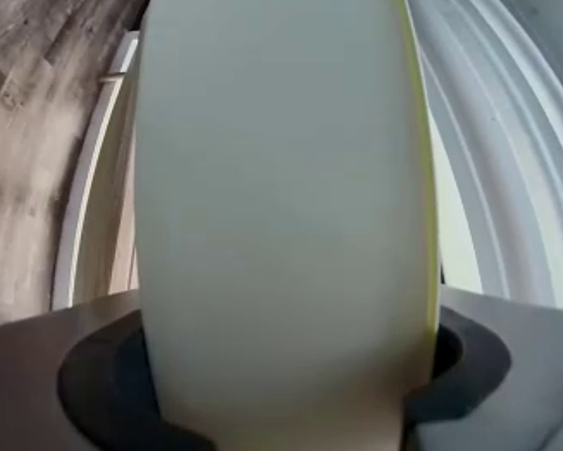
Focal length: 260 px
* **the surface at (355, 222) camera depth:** 2.6 inches
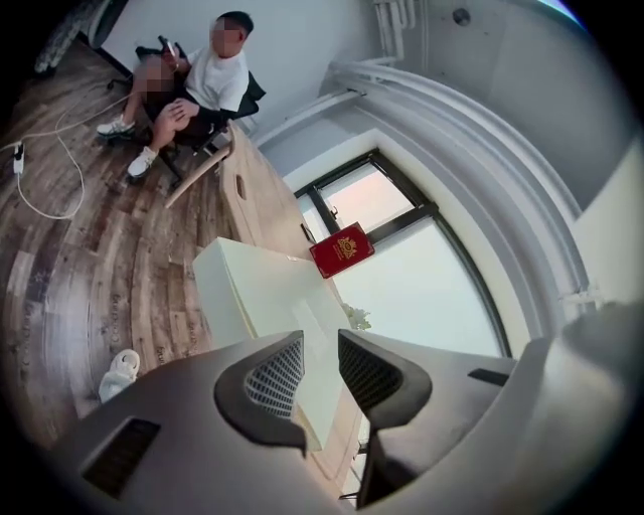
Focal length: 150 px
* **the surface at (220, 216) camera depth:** 52.7 inches
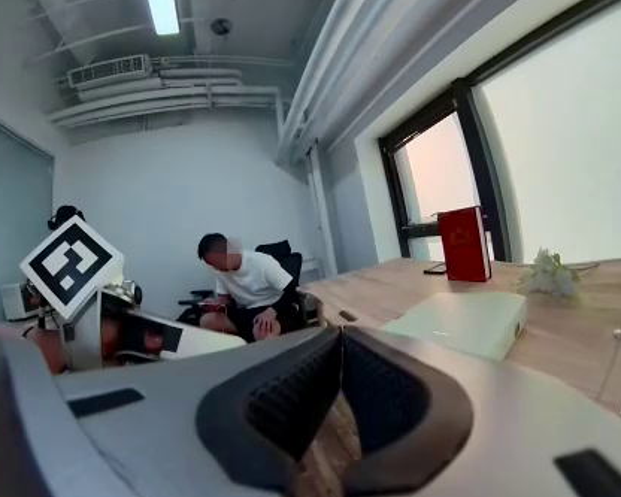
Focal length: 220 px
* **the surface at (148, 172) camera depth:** 91.4 inches
